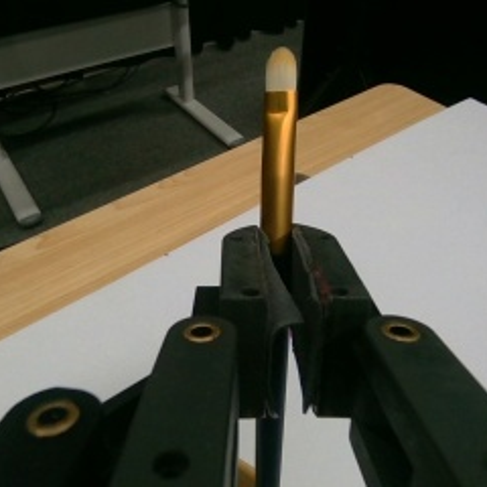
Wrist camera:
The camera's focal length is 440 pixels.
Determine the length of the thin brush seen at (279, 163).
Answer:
Around 1.9 inches.
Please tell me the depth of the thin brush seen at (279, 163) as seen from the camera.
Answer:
Around 4.0 inches.
